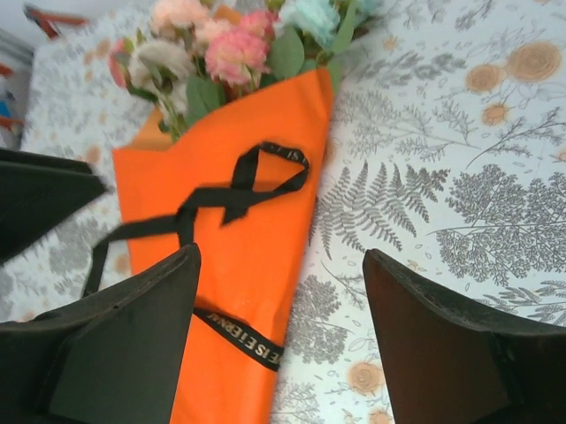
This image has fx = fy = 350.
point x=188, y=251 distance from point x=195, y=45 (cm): 37.5
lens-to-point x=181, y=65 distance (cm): 42.4
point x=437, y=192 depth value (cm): 33.2
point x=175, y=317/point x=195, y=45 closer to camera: point x=175, y=317
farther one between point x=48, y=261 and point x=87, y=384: point x=48, y=261
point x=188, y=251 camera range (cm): 13.6
